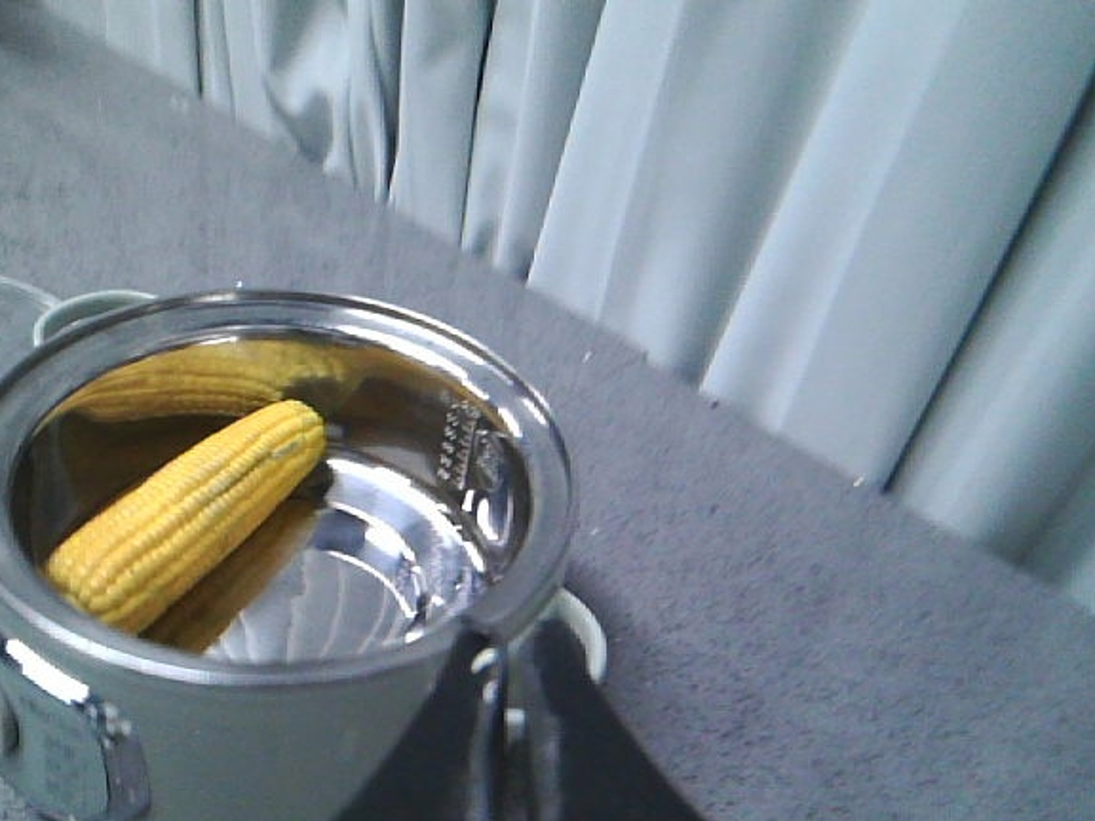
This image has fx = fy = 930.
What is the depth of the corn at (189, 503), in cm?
39.2
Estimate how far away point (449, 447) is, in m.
0.467
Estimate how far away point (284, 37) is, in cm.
85.2
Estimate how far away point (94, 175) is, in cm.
80.5
